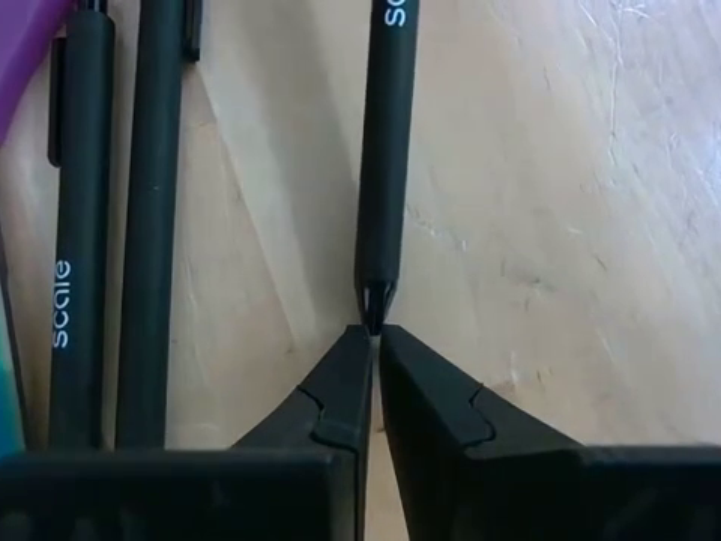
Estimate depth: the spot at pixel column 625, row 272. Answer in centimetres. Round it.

The camera is 12 cm from the spot at pixel column 625, row 272.

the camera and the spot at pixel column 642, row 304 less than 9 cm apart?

no

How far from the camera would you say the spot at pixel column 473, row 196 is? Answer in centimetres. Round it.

Estimated at 12 cm.

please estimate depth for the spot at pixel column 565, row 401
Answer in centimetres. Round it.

11 cm or so.

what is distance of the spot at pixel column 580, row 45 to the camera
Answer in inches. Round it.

5 in from the camera.

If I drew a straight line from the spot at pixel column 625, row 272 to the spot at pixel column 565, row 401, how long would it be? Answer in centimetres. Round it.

Just about 3 cm.

